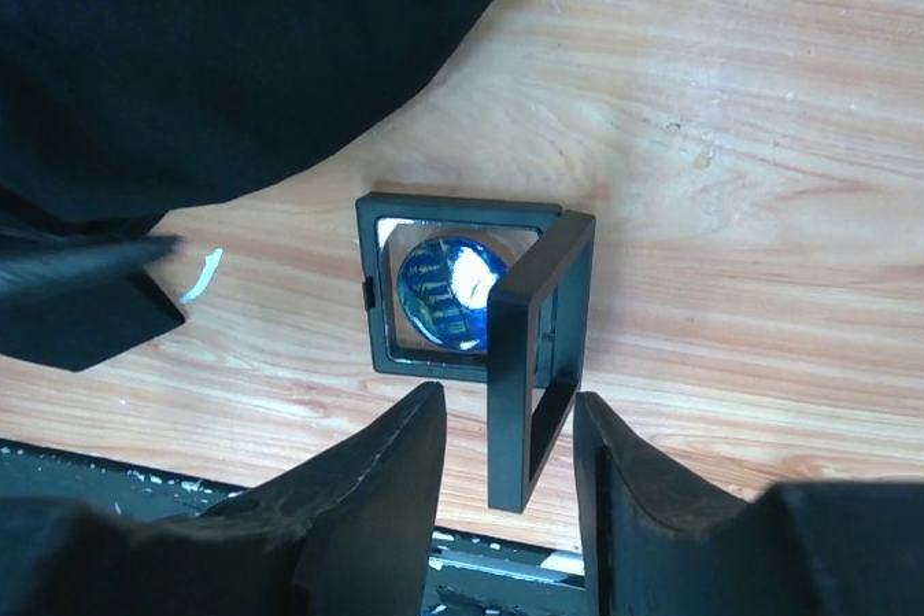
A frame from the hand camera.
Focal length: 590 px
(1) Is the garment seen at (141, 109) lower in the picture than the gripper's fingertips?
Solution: no
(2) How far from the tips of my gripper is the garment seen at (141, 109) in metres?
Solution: 0.143 m
